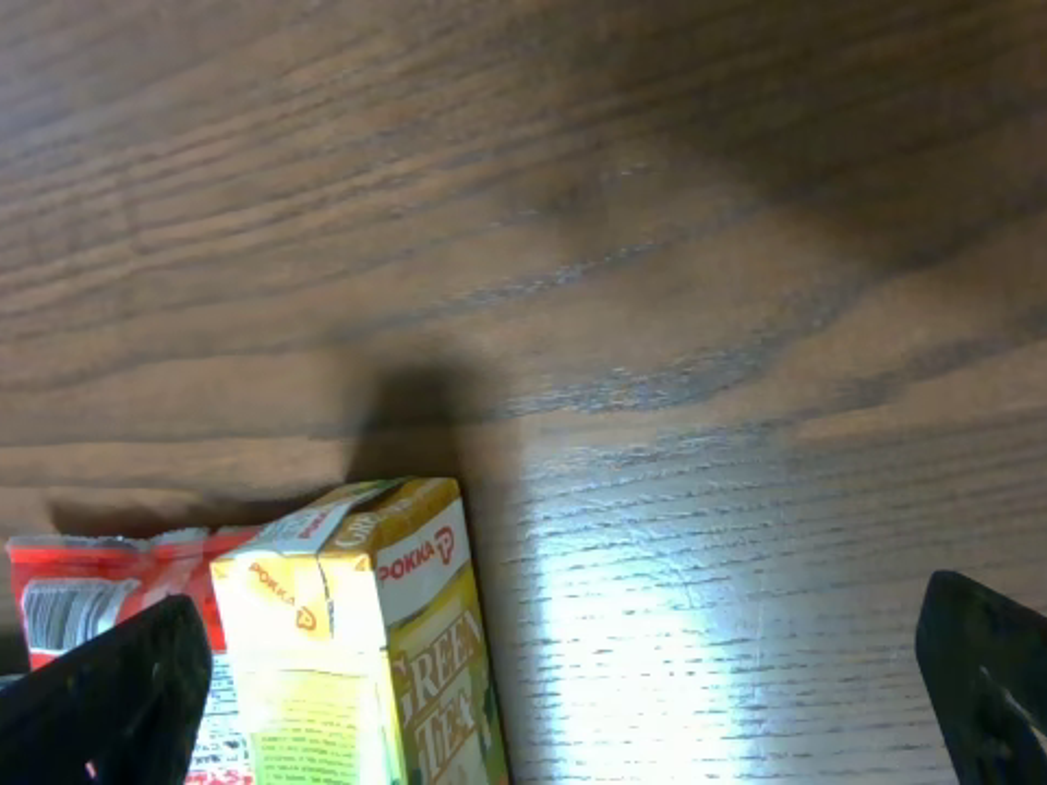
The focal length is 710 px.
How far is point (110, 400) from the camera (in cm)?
21.8
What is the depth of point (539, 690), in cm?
19.5
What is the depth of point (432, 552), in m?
0.167
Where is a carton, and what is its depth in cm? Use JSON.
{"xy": [378, 653], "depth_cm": 14.2}
